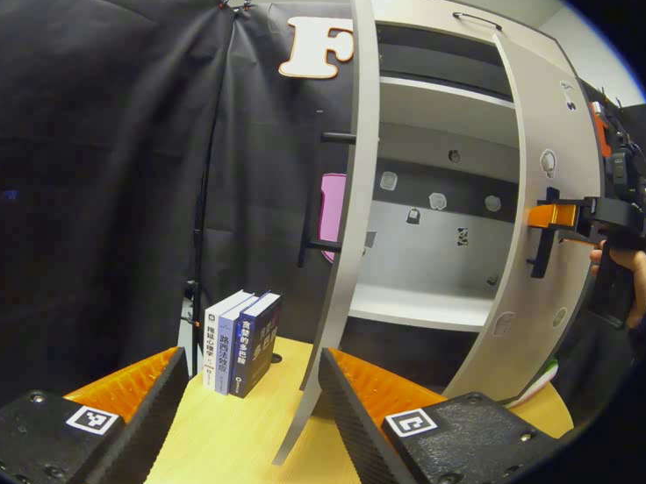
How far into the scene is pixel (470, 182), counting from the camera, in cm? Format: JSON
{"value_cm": 64.2}
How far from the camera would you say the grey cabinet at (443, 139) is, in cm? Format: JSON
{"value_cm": 63.2}
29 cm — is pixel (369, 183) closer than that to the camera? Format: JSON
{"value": true}
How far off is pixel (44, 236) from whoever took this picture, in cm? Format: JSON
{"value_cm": 31.4}
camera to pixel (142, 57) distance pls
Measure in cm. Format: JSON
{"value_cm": 36.5}
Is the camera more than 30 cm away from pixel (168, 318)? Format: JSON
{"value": true}
